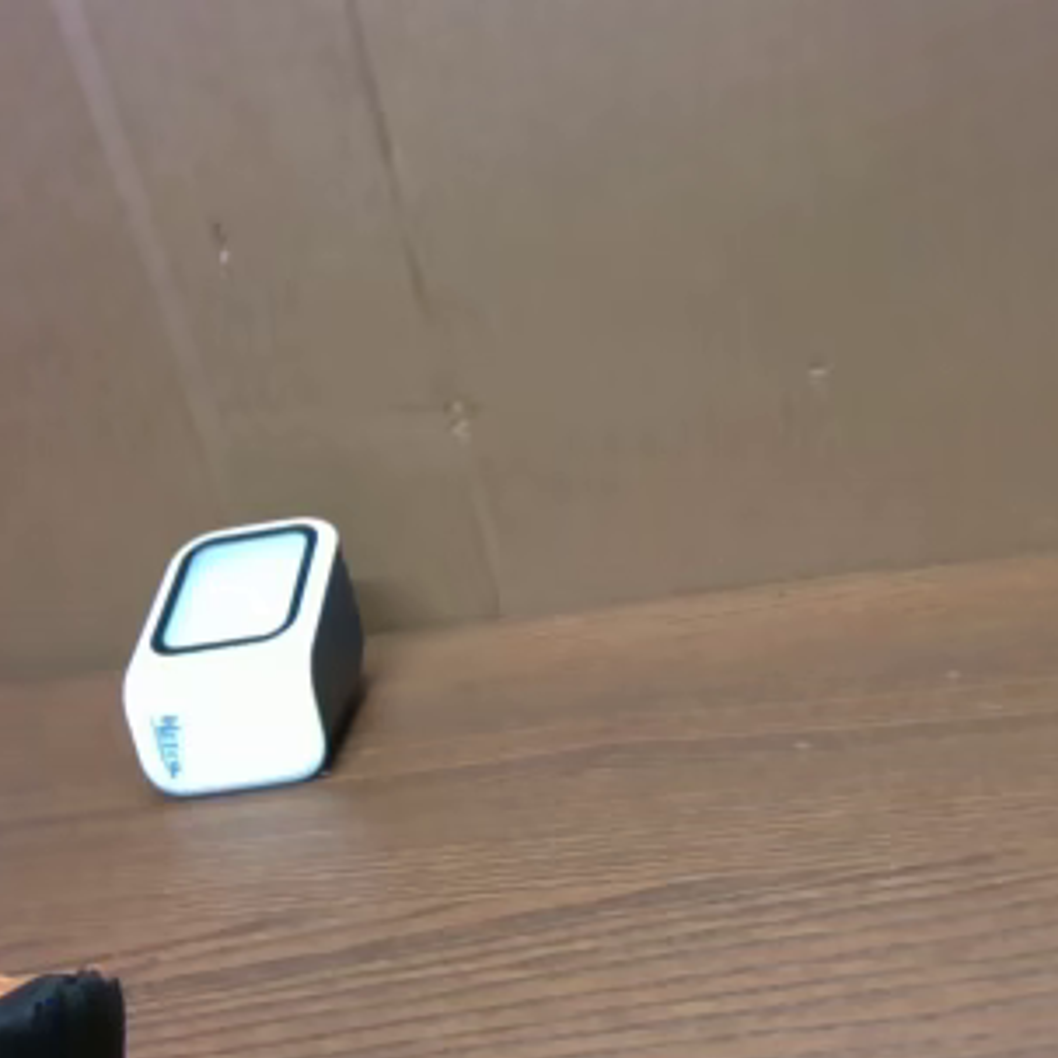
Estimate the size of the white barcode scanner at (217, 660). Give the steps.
True size ≈ 11.0 cm
Opposite edges: (128, 673), (360, 641)
Apparent size = √((360 − 128)² + (673 − 641)²) = 234 px
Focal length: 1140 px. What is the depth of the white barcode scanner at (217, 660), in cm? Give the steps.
Depth = focal length × true size ÷ apparent size = 1140 × 11.0 ÷ 234 = 53.6 cm
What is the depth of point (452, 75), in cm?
54.2
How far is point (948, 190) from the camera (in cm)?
54.8
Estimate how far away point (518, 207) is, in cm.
56.7
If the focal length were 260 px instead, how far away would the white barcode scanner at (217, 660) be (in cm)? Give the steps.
Depth = focal length × true size ÷ apparent size = 260 × 11.0 ÷ 234 = 12.2 cm
